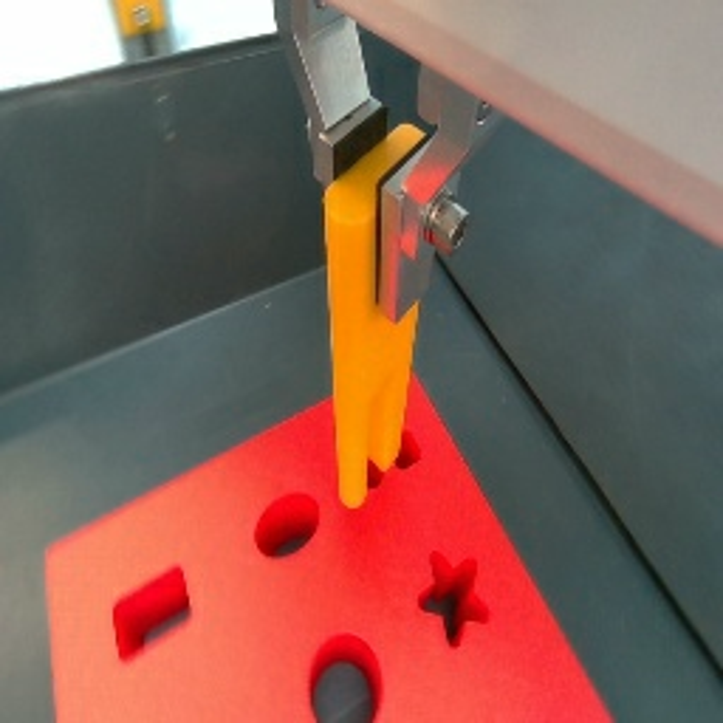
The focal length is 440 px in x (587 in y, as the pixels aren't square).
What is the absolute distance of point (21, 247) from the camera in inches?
11.76

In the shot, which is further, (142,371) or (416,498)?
(142,371)

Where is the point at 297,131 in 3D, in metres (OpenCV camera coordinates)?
(-0.045, -0.140, 0.355)

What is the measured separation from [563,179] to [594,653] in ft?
0.86

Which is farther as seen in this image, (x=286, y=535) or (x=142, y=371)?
(x=142, y=371)

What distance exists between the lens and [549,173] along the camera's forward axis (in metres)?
0.36

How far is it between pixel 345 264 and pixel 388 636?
0.15 meters

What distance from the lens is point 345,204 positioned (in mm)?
126

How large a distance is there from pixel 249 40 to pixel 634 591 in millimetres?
391

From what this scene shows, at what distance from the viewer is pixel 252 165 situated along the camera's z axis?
35.0cm

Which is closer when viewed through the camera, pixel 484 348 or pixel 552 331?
pixel 552 331

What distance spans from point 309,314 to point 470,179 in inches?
7.03

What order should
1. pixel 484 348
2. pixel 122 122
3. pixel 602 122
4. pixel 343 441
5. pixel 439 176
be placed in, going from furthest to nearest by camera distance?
1. pixel 484 348
2. pixel 122 122
3. pixel 343 441
4. pixel 439 176
5. pixel 602 122

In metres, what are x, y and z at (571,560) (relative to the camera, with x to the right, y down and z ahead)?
(0.148, 0.102, 0.297)

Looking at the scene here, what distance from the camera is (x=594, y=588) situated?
0.29m

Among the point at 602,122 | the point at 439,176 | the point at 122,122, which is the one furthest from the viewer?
the point at 122,122

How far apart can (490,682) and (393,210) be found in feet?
0.60

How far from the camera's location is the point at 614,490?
30.7 centimetres

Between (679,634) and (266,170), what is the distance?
380mm

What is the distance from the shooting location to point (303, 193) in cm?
38.1

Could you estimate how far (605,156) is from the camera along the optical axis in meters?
0.07

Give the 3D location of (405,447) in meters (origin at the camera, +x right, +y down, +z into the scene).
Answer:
(0.034, 0.042, 0.288)

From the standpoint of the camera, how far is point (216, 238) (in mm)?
361
